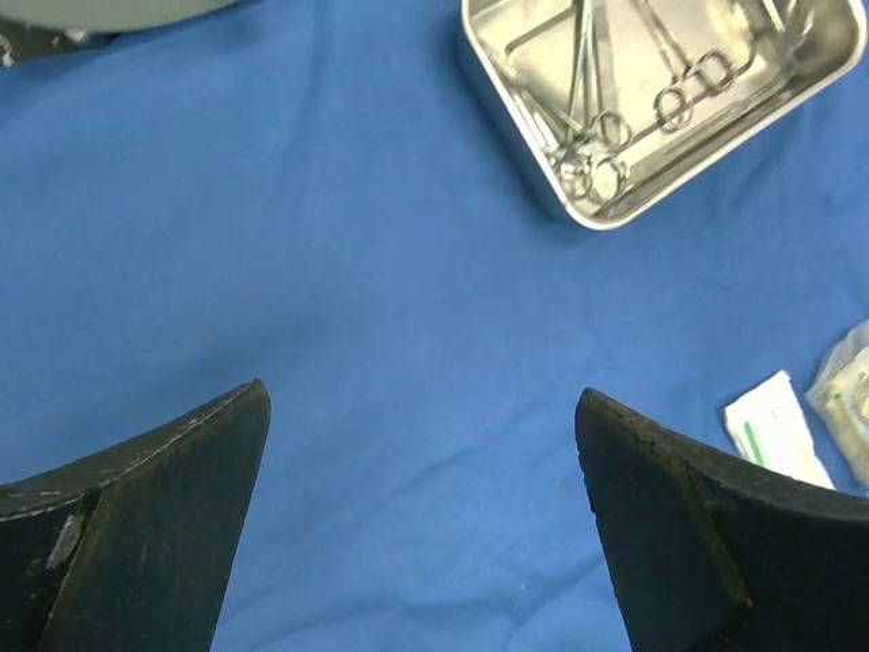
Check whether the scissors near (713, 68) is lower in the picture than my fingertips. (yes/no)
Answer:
No.
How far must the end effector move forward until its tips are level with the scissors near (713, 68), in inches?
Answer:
11.3 inches.
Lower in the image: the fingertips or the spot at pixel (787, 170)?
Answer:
The fingertips.
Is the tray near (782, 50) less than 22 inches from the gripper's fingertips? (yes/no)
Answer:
Yes.
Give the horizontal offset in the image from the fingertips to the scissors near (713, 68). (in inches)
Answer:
7.7 inches to the right.
